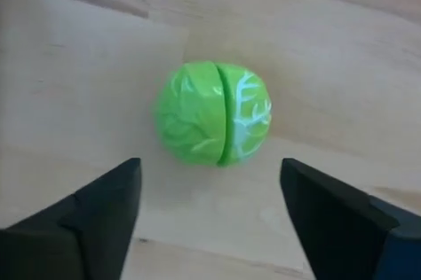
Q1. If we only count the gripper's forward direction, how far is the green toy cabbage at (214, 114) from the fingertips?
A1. Something like 19mm.

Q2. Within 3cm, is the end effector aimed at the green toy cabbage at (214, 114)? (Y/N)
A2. Y

